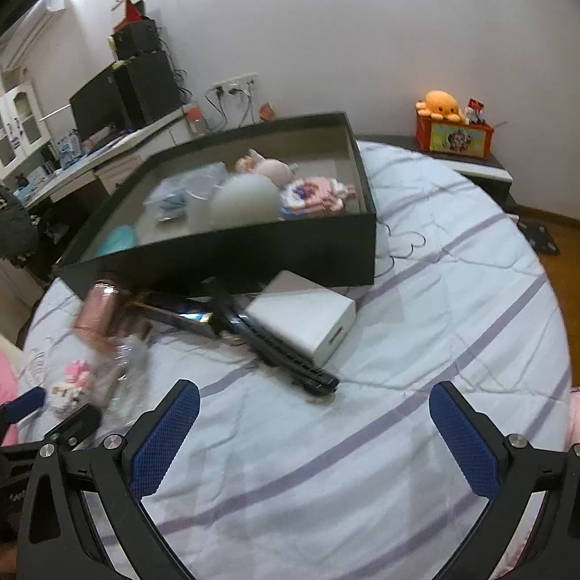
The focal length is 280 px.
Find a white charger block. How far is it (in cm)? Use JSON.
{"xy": [311, 316], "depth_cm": 14.3}
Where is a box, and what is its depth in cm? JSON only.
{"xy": [435, 135], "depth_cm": 89.7}
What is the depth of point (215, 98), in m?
1.040
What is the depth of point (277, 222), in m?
0.140
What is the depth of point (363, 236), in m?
0.146
